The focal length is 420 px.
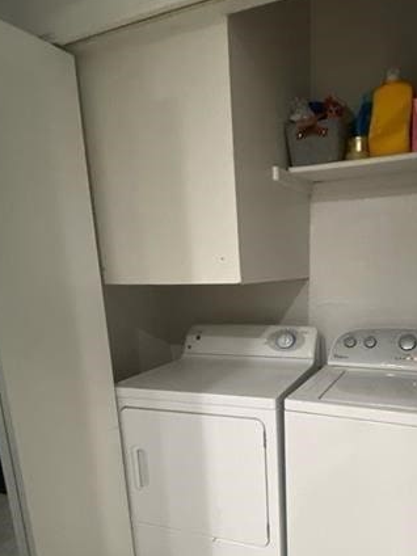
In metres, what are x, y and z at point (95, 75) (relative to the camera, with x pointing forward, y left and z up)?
(1.81, 0.39, 0.71)

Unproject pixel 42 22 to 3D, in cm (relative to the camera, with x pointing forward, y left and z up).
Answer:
(177, 55, 85)

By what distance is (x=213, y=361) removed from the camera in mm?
2151

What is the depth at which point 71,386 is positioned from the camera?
162 cm

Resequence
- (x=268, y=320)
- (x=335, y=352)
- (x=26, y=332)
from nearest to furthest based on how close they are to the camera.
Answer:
(x=26, y=332) < (x=335, y=352) < (x=268, y=320)

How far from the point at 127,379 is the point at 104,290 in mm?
412

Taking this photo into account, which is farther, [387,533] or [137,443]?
[137,443]

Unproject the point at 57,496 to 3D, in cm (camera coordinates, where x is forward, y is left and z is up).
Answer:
(151, 55, -80)

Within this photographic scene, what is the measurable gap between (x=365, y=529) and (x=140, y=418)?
98cm

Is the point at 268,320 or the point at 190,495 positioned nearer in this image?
the point at 190,495

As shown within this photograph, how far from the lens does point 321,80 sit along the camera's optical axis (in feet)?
7.01

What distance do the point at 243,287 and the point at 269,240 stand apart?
0.60 metres

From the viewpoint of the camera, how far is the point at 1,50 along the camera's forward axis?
5.11 ft

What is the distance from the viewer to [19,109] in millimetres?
1583

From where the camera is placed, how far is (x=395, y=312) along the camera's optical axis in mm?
1891

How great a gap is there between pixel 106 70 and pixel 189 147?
17.2 inches

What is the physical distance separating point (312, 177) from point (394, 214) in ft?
1.33

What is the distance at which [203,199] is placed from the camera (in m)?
1.61

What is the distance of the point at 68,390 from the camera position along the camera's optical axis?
5.28ft

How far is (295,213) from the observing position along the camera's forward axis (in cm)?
201

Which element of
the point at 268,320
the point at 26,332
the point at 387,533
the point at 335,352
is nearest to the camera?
the point at 387,533

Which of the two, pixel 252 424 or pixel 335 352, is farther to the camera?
pixel 335 352

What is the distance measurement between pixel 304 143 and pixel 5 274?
1.24 meters
